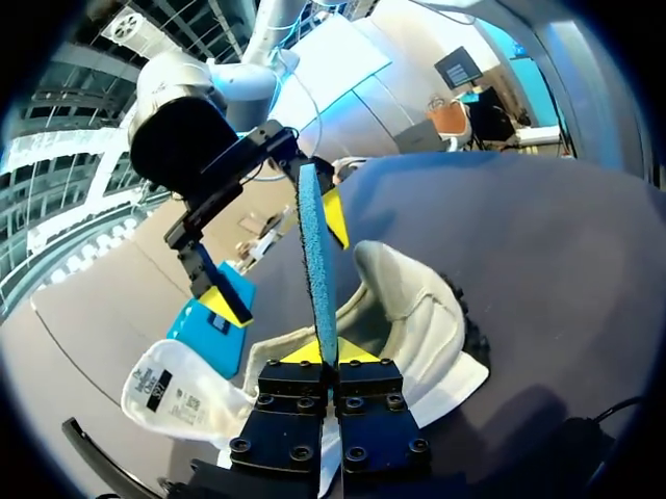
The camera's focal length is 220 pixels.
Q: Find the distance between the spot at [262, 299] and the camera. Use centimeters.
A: 55.3
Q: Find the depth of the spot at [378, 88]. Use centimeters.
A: 147.9
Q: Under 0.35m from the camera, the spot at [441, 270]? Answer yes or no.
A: Yes
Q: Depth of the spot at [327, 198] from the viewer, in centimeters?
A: 13.7
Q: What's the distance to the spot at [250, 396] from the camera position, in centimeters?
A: 13.0
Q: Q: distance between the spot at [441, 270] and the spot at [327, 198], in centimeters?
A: 16.0
